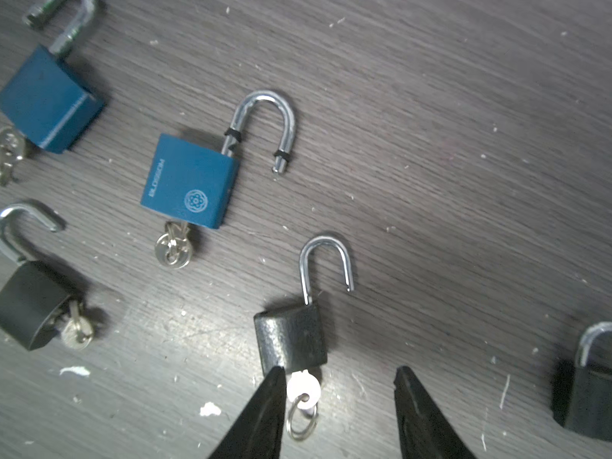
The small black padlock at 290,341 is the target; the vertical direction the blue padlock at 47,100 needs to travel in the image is down.
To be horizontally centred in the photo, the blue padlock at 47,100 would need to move right.
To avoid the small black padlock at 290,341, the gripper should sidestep right.
